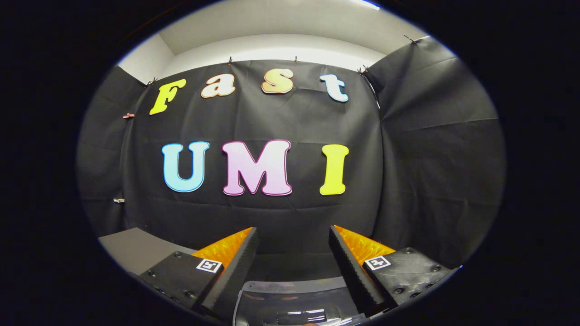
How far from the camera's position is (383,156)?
849mm

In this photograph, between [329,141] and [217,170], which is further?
[329,141]

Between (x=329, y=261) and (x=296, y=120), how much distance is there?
1.038 metres

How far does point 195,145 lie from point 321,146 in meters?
0.721

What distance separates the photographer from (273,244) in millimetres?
696

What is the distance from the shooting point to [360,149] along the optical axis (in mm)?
851

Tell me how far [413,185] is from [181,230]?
139.6cm

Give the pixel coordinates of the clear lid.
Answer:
[295,299]

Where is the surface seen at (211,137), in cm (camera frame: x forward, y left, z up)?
(69.4, 45.4, 17.4)

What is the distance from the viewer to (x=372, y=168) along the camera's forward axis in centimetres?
83.8

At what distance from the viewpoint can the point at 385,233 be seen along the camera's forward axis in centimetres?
71.6

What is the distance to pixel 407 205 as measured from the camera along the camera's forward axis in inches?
24.44

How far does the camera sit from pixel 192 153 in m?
0.663

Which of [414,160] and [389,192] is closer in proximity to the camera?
[414,160]

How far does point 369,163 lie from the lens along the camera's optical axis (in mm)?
838

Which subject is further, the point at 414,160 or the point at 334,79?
the point at 334,79

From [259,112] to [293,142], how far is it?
0.282 m

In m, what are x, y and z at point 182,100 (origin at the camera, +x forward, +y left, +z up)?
(0.659, 0.757, 0.508)
